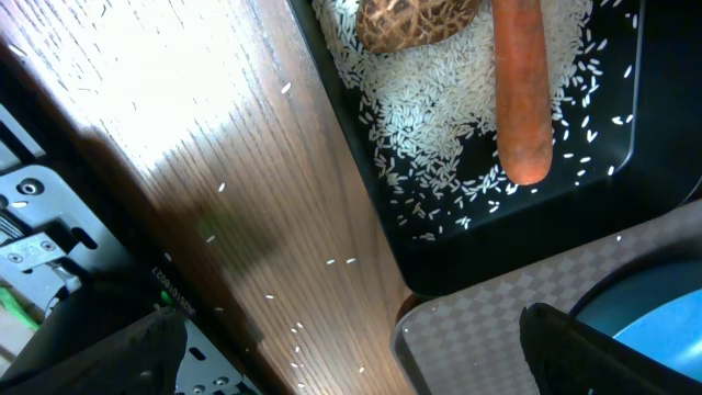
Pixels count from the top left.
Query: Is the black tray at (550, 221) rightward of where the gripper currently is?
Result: yep
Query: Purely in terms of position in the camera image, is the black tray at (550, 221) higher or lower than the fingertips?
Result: In the camera image, the black tray at (550, 221) appears higher than the fingertips.
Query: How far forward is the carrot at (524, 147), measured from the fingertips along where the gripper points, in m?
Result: 0.114 m in the pointing direction.
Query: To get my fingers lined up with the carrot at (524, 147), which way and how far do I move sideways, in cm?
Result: 9.3 cm to the right, roughly.
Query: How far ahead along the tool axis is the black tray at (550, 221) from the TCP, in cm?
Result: About 14.0 cm along the axis.
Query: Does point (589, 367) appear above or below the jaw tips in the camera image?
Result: Point (589, 367) appears below the jaw tips in the camera image.
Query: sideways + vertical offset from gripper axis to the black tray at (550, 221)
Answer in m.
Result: It's 0.135 m to the right and 0.048 m down.
